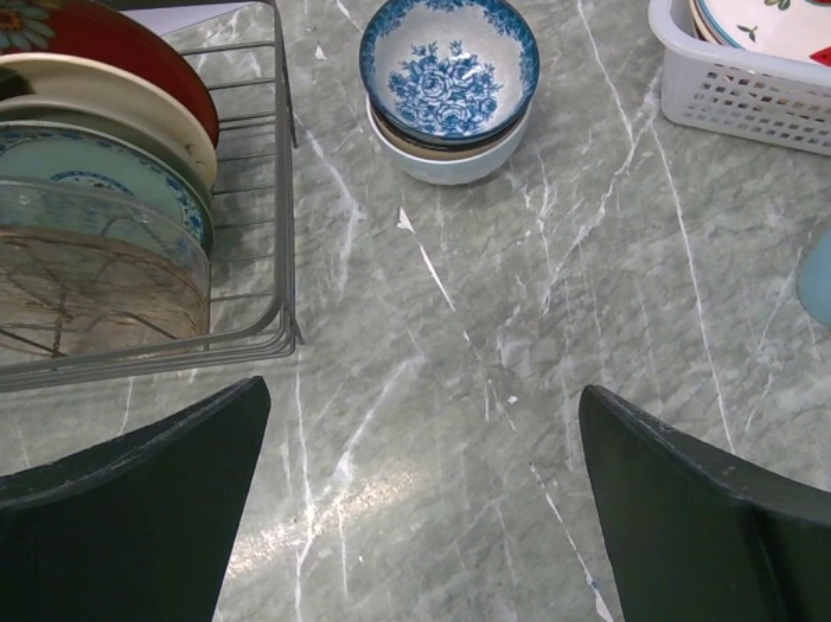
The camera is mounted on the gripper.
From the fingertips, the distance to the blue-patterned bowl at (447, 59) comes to 335 mm.
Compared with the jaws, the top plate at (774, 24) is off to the right.
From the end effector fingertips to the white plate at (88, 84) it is 307 mm.
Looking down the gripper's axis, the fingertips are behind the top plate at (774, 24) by 343 mm.
